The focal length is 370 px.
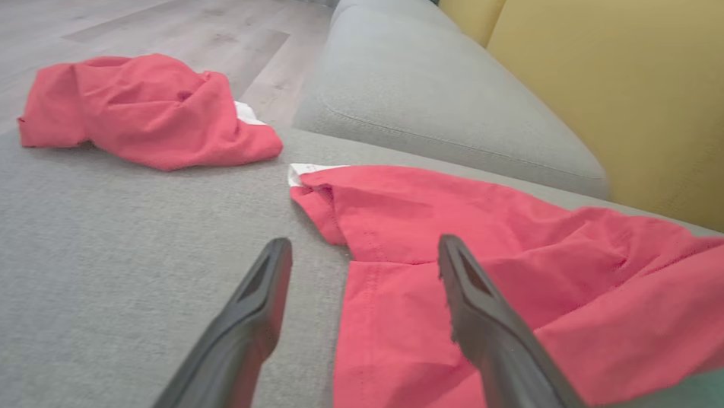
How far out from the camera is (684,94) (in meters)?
0.597

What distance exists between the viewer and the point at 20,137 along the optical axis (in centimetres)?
27.9

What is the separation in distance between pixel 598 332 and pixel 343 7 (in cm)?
163.3

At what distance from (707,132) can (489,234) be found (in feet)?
1.746

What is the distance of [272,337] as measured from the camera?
0.082 m

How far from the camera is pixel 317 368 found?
181 mm

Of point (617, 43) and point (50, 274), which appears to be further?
point (617, 43)

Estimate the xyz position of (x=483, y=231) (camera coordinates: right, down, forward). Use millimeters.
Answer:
(92, 21, 282)

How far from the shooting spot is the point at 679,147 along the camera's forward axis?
0.590 metres

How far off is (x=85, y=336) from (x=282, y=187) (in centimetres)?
16.2

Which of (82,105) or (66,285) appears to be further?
(82,105)

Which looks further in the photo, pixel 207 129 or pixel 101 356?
pixel 207 129

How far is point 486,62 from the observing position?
1052 mm

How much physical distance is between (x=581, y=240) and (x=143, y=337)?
0.880ft

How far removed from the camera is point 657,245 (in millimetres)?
253

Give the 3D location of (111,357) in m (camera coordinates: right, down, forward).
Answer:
(-0.114, 0.070, 0.164)

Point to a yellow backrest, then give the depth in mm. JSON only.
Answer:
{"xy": [675, 77], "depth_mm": 622}

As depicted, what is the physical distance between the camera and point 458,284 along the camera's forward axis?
0.087 m
